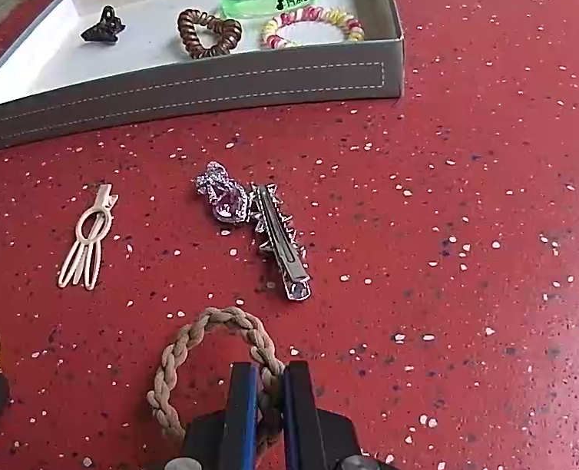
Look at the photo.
the spot at (386, 43) or the spot at (325, 291) farther away = the spot at (386, 43)
depth gap the spot at (408, 325) vs the spot at (464, 425) = 1 inch
deeper object, the spot at (90, 296) vs the spot at (302, 423) = the spot at (90, 296)
the spot at (323, 223) z distance from camera = 8 inches
